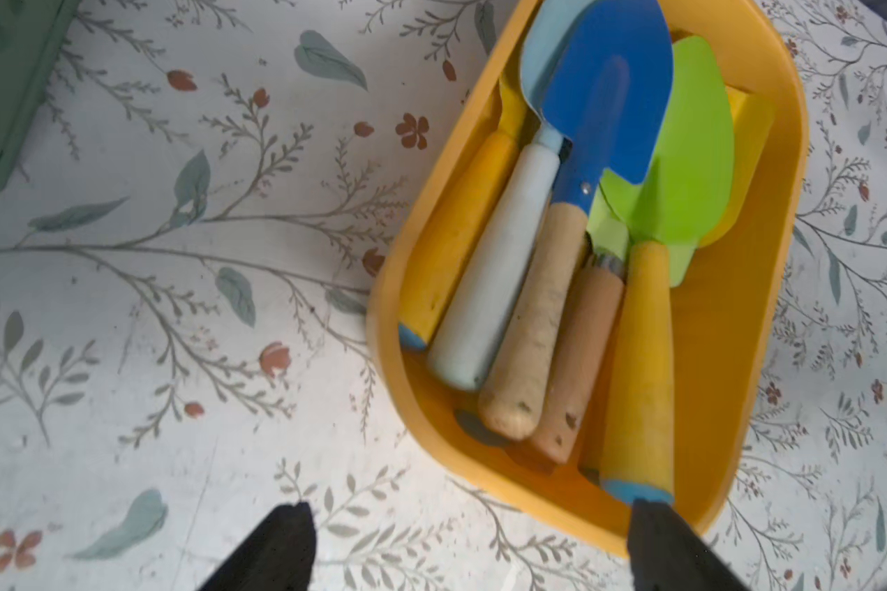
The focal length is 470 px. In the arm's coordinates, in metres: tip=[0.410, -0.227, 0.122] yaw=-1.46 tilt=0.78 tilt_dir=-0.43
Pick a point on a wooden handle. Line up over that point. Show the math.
Wooden handle: pixel (518, 376)
Going straight down, the gripper lands at: (344, 443)
Offset right in the image ≈ 0.048 m
Offset up in the image ≈ 0.025 m
Image right, in the arm's axes = (cos(yaw), sin(yaw)) = (cos(-1.46), sin(-1.46)) = (0.111, -0.994)
Image up, in the arm's axes = (-sin(yaw), cos(yaw)) = (0.994, 0.111)
Move = offset right × image right + offset up × image up = 0.048 × (0.111, -0.994) + 0.025 × (0.994, 0.111) = (0.030, -0.045) m
New position = tip + move = (0.410, -0.227) + (0.030, -0.045) = (0.440, -0.272) m
Distance to move = √(0.030² + (-0.045)²) = 0.054 m
Lined up to begin with (within 0.02 m)? 0.054 ≥ 0.02, so no
